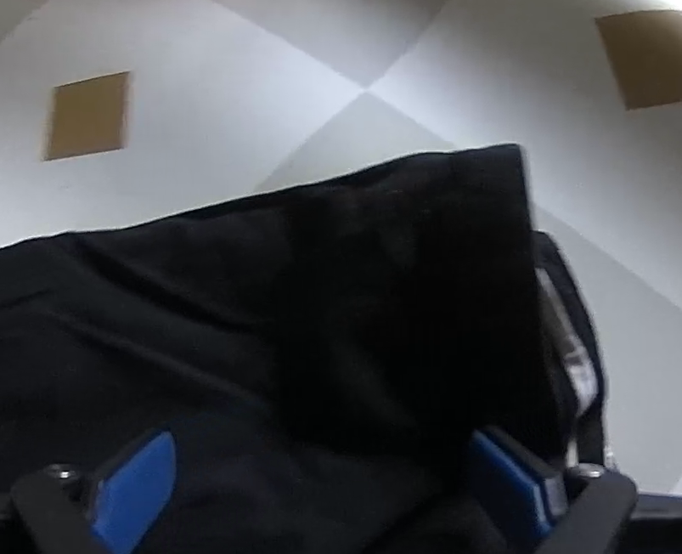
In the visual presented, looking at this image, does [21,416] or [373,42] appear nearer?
[21,416]

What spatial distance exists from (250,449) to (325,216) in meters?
0.072

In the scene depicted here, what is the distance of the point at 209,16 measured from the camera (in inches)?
11.14

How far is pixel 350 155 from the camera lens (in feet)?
0.789

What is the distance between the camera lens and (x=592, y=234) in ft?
0.705

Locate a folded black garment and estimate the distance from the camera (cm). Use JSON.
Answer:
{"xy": [222, 351], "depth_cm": 18.9}

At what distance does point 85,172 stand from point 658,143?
0.760ft

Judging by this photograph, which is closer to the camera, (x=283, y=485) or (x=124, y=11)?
(x=283, y=485)

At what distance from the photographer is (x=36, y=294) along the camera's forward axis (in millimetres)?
187

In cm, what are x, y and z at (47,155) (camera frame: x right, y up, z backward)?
(-13.1, 5.5, -25.7)

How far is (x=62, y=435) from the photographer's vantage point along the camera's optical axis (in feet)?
0.565

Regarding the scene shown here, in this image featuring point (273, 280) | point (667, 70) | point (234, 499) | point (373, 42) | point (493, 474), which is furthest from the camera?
point (373, 42)

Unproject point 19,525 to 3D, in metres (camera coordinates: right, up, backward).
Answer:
(-0.045, -0.034, -0.075)

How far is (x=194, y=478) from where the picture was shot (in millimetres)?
169

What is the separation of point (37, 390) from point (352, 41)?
0.625ft

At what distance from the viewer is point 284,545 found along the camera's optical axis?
15.9 cm

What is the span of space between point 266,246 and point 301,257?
0.013m

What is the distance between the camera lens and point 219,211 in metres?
0.205
